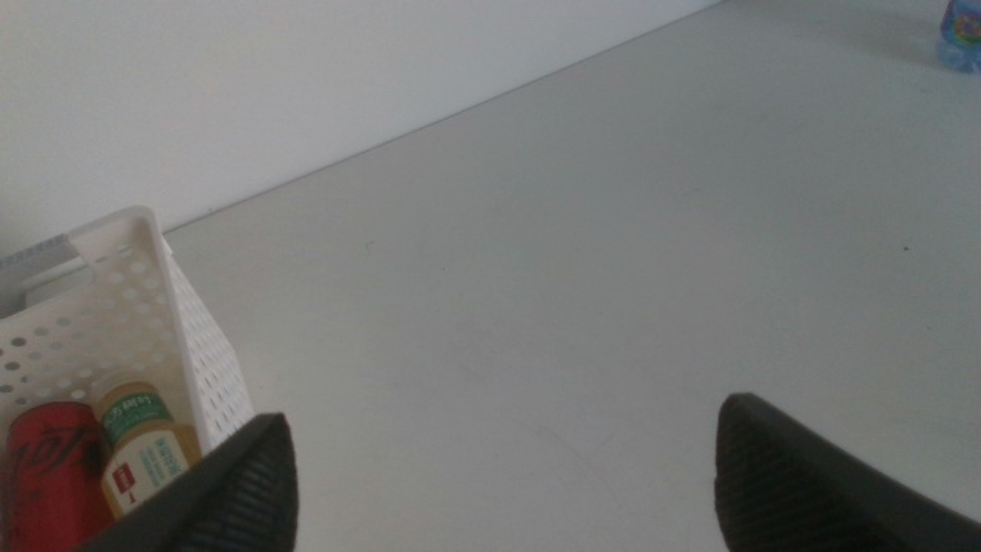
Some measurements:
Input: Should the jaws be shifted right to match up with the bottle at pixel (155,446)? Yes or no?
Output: no
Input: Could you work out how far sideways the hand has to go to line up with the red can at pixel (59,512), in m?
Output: Just about 0.246 m left.
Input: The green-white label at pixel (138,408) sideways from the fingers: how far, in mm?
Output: Roughly 231 mm left for the green-white label at pixel (138,408).
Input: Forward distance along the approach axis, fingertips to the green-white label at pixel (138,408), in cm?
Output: Roughly 29.2 cm.
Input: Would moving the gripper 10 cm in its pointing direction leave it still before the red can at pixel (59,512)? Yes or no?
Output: yes
